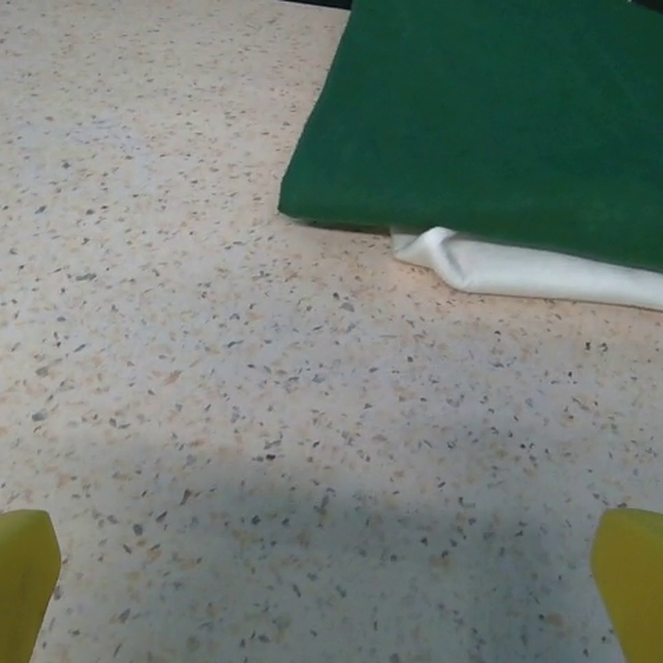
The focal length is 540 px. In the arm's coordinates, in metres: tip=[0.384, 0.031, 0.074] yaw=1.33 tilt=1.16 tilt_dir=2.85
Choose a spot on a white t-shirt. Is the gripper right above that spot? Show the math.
White t-shirt: at (562, 274)
Going straight down, the gripper lands at: (297, 621)
Offset right in the picture ≈ 0.098 m
Offset up in the picture ≈ 0.119 m
Picture right, in the arm's axes = (cos(yaw), sin(yaw)) = (cos(1.33), sin(1.33)) = (0.238, 0.971)
Picture up, in the arm's axes = (-sin(yaw), cos(yaw)) = (-0.971, 0.238)
Move = offset right × picture right + offset up × picture up = 0.098 × (0.238, 0.971) + 0.119 × (-0.971, 0.238) = (-0.092, 0.123) m
New position = tip + move = (0.384, 0.031) + (-0.092, 0.123) = (0.292, 0.154) m
Length of the move = √((-0.092)² + 0.123²) = 0.154 m
Lined up (within 0.02 m)? 0.154 ≥ 0.02, so no
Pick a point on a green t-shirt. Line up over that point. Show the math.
Green t-shirt: at (535, 125)
Going straight down, the gripper lands at: (297, 621)
Offset right in the picture ≈ 0.097 m
Offset up in the picture ≈ 0.190 m
Picture right, in the arm's axes = (cos(yaw), sin(yaw)) = (cos(1.33), sin(1.33)) = (0.238, 0.971)
Picture up, in the arm's axes = (-sin(yaw), cos(yaw)) = (-0.971, 0.238)
Move = offset right × picture right + offset up × picture up = 0.097 × (0.238, 0.971) + 0.190 × (-0.971, 0.238) = (-0.161, 0.139) m
New position = tip + move = (0.384, 0.031) + (-0.161, 0.139) = (0.223, 0.170) m
Length of the move = √((-0.161)² + 0.139²) = 0.213 m
Lined up before moving (within 0.02 m)? 0.213 ≥ 0.02, so no
